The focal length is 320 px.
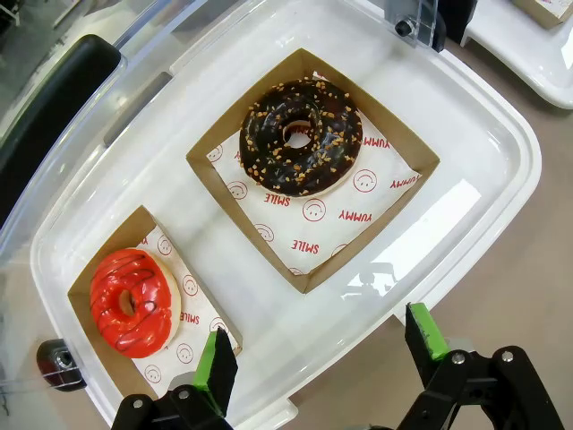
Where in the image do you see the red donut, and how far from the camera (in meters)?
[132,302], 0.252 meters

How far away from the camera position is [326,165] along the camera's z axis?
0.703 ft

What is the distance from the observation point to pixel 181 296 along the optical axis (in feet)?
0.847

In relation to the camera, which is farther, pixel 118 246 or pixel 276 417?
pixel 118 246

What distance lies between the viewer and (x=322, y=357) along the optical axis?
0.720 ft

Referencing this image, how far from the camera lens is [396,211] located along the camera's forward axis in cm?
22.0

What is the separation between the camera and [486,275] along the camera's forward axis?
216 mm

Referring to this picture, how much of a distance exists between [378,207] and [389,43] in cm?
14.7

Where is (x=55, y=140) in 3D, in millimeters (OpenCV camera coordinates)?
(-67, -23, 75)

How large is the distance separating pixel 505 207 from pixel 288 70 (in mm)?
195

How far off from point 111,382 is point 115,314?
9.2 centimetres

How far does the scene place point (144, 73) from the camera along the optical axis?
0.273 m

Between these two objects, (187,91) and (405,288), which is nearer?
(405,288)

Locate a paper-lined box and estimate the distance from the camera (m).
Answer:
[240,222], 0.238 m

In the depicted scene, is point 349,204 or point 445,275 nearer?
point 445,275

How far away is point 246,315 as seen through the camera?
0.246 m

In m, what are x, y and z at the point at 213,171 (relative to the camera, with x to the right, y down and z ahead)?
(-0.058, -0.038, 0.257)

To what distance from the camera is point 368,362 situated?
22.8 cm

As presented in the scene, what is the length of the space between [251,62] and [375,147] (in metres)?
0.144
